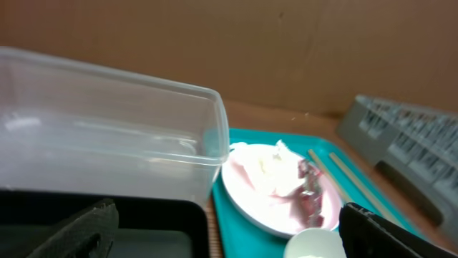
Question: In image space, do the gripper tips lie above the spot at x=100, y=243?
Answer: Yes.

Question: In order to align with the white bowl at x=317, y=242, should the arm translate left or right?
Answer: My answer: right.

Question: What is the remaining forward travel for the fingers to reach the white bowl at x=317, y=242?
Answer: The white bowl at x=317, y=242: 108 mm.

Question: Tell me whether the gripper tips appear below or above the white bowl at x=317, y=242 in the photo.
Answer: In the photo, the gripper tips are above the white bowl at x=317, y=242.

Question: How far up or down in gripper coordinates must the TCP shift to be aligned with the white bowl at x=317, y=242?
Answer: Move 158 mm down.

